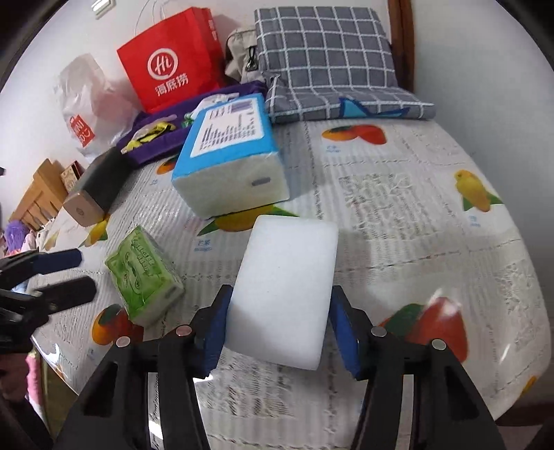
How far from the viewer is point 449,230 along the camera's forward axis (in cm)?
14.1

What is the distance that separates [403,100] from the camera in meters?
0.240

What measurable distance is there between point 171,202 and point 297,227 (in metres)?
0.179

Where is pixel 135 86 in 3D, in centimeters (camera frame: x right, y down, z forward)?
(-37.6, -38.6, 34.8)

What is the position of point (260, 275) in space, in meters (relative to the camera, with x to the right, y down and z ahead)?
(-0.010, 0.020, 0.104)

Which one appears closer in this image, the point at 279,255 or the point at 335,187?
the point at 279,255

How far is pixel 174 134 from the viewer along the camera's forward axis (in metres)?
0.268

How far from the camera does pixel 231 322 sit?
0.317 ft

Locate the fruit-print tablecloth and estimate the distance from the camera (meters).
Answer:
(416,208), 0.161 meters

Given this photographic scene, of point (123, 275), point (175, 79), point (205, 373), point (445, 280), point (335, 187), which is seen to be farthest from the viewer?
point (175, 79)

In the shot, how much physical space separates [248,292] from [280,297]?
17 mm

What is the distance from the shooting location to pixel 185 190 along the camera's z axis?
0.525 feet

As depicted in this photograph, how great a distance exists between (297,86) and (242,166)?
29.5 cm

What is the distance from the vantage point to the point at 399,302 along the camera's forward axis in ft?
0.394

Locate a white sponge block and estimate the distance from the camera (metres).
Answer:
(287,287), 0.098 metres

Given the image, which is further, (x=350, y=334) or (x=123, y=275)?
(x=123, y=275)

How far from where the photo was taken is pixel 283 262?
0.104m

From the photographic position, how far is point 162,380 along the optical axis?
0.046 metres

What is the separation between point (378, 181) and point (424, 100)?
0.750 ft
